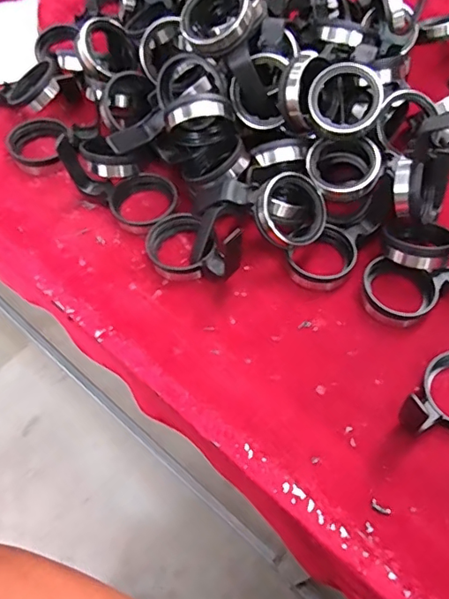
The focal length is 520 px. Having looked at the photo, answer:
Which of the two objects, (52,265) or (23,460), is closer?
(52,265)

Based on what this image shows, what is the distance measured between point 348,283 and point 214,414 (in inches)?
7.33

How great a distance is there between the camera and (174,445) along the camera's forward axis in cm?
114.6

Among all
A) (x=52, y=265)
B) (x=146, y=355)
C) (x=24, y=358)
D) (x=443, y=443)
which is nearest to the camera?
(x=443, y=443)

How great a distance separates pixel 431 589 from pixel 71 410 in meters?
0.926

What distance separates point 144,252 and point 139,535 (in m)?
0.673

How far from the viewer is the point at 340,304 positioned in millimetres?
495

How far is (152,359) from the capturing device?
470 millimetres

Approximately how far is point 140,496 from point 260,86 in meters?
0.814

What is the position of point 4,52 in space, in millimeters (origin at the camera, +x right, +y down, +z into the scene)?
(-306, -345, 748)

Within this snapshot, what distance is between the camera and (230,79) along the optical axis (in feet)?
1.715

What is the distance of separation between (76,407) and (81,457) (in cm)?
12.7

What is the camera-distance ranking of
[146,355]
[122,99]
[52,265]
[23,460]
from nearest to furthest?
[146,355], [52,265], [122,99], [23,460]

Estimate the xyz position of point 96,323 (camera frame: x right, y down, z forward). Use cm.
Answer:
(-11.8, 2.2, 48.8)

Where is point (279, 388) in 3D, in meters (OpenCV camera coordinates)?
(0.049, 0.079, 0.454)

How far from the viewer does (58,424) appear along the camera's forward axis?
1149 millimetres

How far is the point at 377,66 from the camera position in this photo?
1.680ft

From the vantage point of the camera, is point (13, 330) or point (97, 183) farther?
point (13, 330)

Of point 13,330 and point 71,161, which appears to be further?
point 13,330

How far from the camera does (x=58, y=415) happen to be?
3.808 ft

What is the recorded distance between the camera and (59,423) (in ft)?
3.784

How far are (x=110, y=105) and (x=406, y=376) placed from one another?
16.52 inches

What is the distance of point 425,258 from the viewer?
0.482 m
